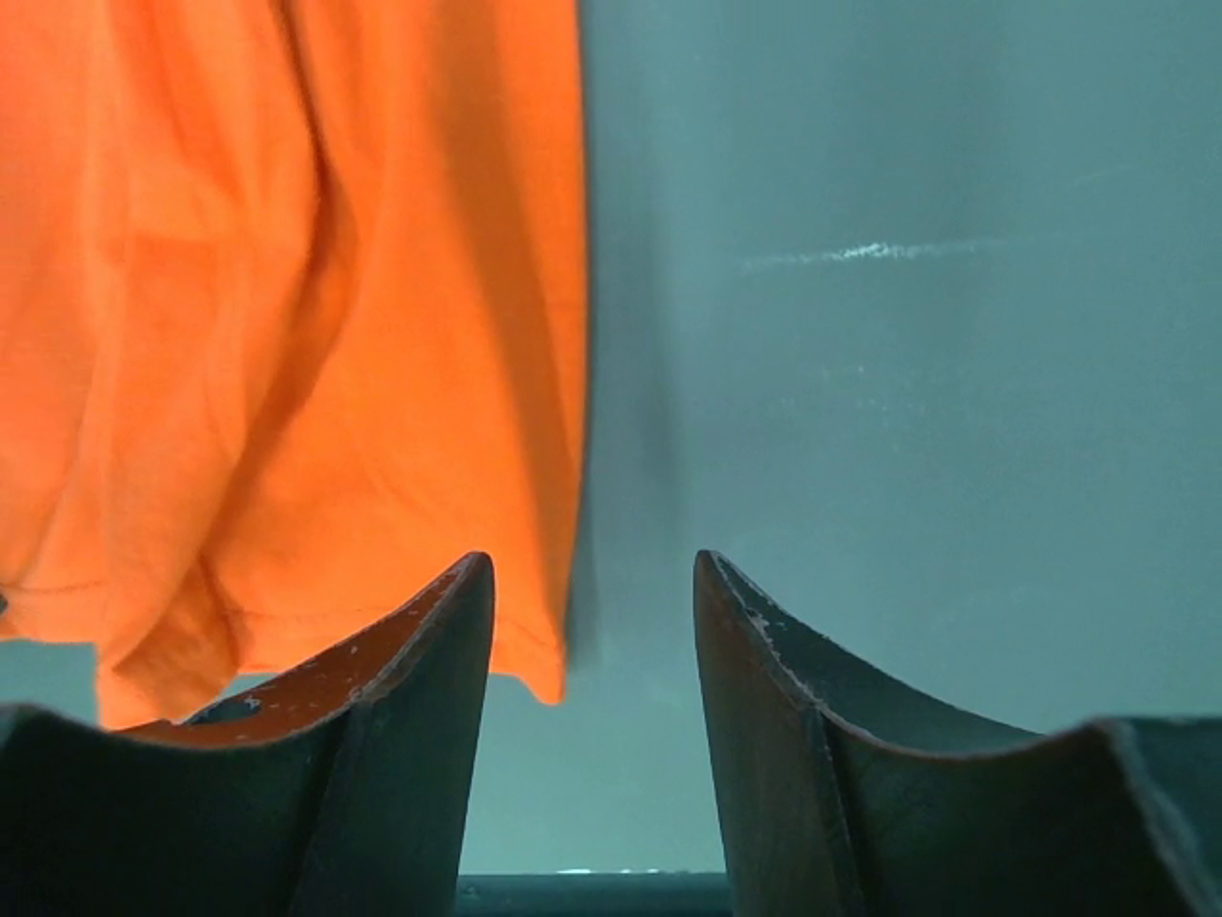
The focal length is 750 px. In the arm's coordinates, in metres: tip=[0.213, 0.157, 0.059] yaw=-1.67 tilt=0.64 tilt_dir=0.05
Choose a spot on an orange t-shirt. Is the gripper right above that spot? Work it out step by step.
Orange t-shirt: pixel (294, 220)
Going straight down, the gripper lands at: (614, 499)
Error right in the image: about -0.072 m
Error up in the image: about 0.067 m
Image right, in the arm's axes = (cos(yaw), sin(yaw)) = (cos(-1.67), sin(-1.67)) = (-0.099, -0.995)
Image up, in the arm's axes = (-sin(yaw), cos(yaw)) = (0.995, -0.099)
Move = error right * image right + error up * image up = -0.072 * (-0.099, -0.995) + 0.067 * (0.995, -0.099) = (0.074, 0.065) m
New position = tip + move = (0.213, 0.157) + (0.074, 0.065) = (0.287, 0.222) m
Length of the move = sqrt(0.074^2 + 0.065^2) = 0.098 m
Lined up (within 0.02 m)? 0.098 >= 0.02, so no
